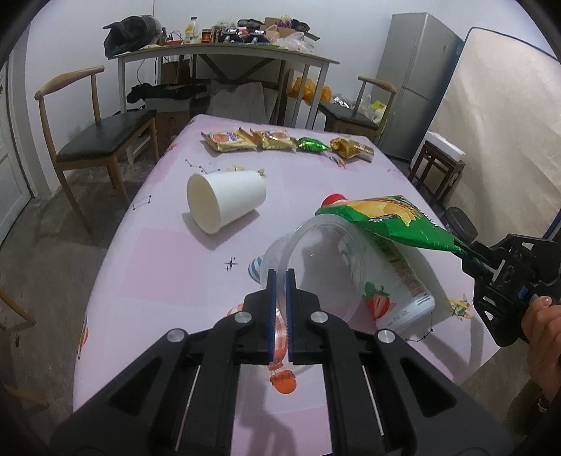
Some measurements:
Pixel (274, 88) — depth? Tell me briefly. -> 60.4 inches from the camera.
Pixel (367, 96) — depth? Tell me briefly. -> 55.3 inches from the camera.
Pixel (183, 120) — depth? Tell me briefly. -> 44.1 inches from the camera.
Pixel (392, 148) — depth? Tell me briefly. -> 75.8 inches from the camera.
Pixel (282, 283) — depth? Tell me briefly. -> 4.6 inches from the camera.
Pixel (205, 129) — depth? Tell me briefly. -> 19.6 inches from the camera.
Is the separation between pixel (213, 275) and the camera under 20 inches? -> yep
